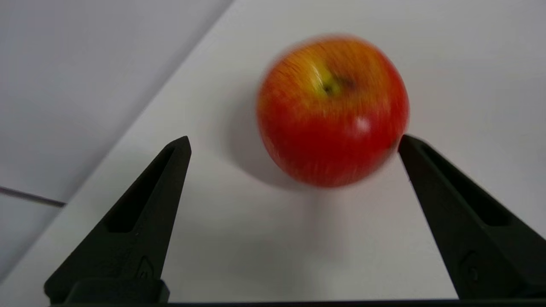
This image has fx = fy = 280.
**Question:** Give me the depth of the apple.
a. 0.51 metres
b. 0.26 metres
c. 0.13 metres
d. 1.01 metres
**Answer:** c

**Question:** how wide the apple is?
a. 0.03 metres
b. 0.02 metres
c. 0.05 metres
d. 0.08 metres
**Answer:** d

